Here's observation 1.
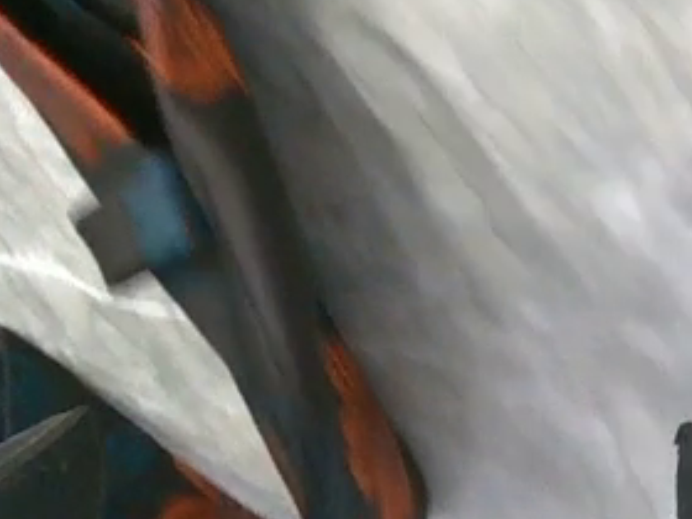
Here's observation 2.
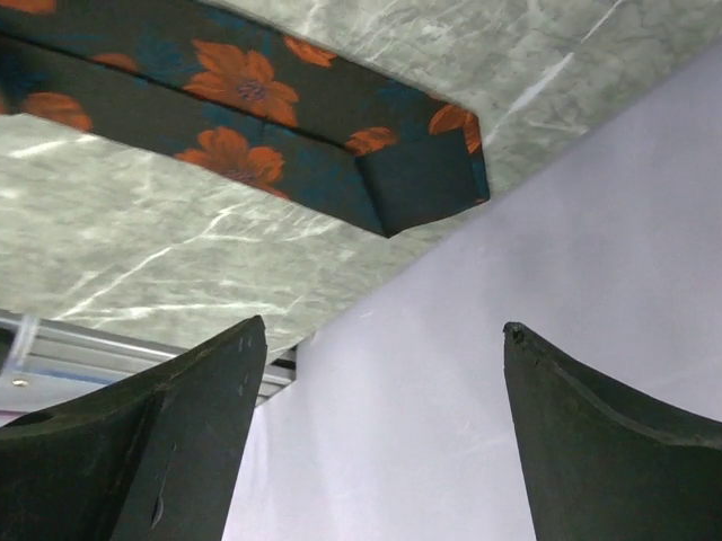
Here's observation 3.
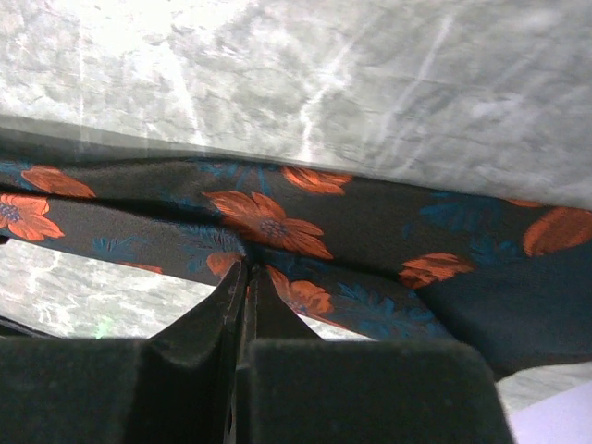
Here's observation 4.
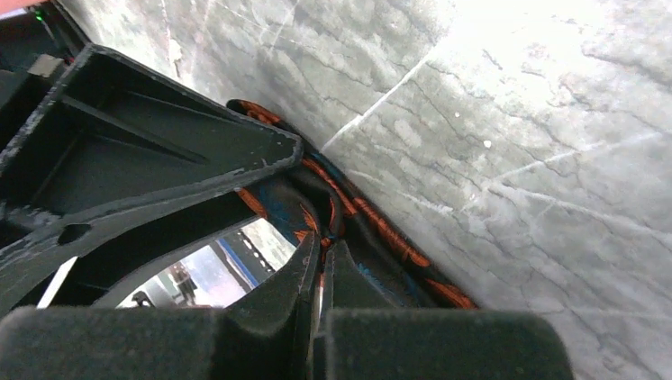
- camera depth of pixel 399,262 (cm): 14.3
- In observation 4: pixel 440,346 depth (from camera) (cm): 3.1
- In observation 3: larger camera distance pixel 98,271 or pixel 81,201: pixel 98,271
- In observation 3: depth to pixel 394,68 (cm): 8.8
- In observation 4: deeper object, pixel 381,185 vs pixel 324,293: pixel 381,185
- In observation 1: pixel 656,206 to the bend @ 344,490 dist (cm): 7.8
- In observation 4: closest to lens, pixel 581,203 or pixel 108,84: pixel 581,203
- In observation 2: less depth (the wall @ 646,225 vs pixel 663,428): pixel 663,428
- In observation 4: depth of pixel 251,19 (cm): 14.6
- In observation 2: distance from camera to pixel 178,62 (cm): 17.7
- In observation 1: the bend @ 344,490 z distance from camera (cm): 19.6
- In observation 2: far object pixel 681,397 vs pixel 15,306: pixel 15,306
